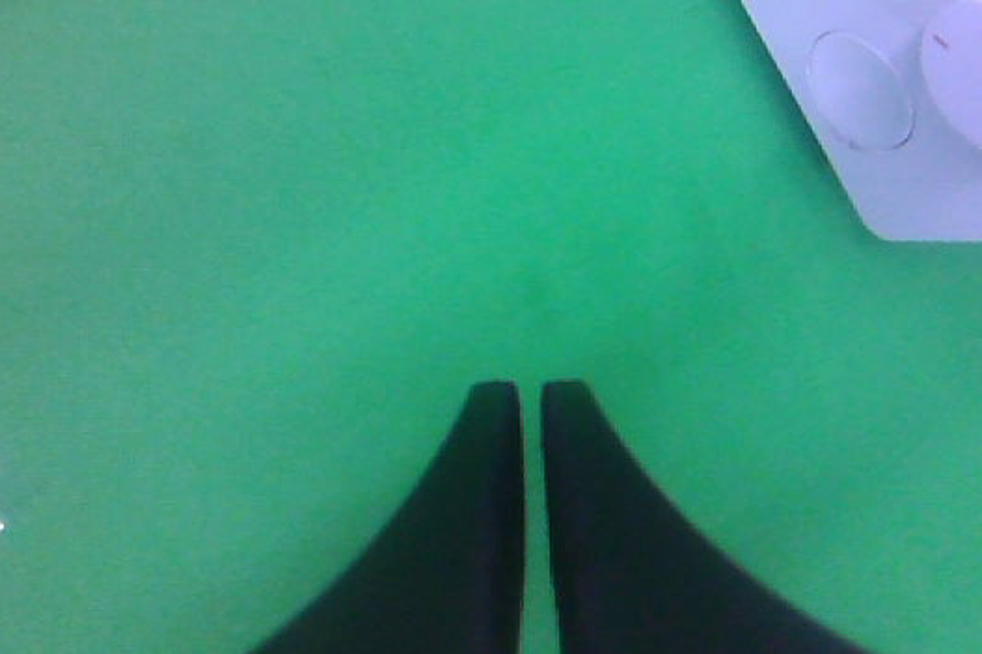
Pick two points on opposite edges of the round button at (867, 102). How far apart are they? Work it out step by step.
Real span ≈ 3.3 cm
Edge pixels: (813, 48), (905, 140)
Span in pixels = √((905 - 813)² + (140 - 48)²) = 130 px
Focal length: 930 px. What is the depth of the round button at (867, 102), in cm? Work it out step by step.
Depth = focal length × real span / span in pixels = 930 × 3.3 / 130 = 23.6 cm
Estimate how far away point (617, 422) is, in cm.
26.6
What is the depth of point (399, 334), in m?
0.247
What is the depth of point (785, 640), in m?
0.066
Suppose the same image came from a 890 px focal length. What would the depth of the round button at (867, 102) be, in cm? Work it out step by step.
Depth = focal length × real span / span in pixels = 890 × 3.3 / 130 = 22.6 cm
